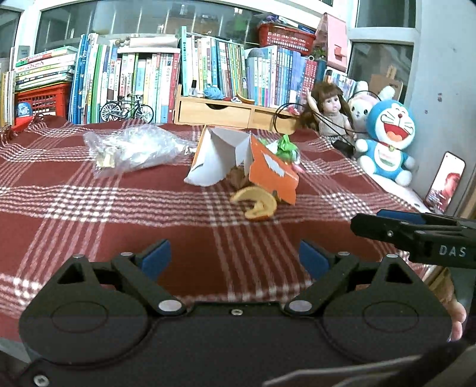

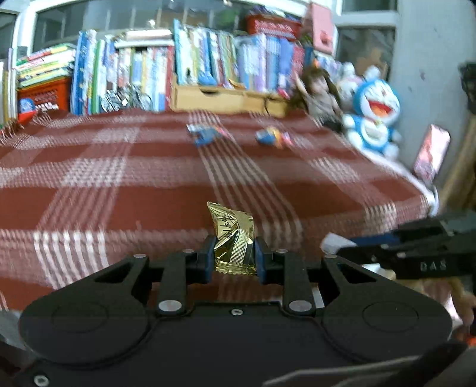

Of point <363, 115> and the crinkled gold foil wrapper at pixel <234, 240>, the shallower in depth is the crinkled gold foil wrapper at pixel <234, 240>.
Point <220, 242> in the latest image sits 0.135 m from the camera.
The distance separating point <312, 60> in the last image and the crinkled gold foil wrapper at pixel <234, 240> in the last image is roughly 0.860 m.
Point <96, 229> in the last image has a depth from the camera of 0.179 m.
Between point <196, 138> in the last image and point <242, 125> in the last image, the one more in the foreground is point <196, 138> in the last image.
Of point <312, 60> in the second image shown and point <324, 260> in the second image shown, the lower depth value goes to point <324, 260> in the second image shown.
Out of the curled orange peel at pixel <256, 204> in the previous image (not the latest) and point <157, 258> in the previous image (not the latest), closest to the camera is point <157, 258> in the previous image (not the latest).
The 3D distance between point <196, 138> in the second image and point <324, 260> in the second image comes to 0.375 m.
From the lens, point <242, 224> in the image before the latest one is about 0.258 m away.
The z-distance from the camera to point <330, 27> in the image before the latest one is 0.659 m.
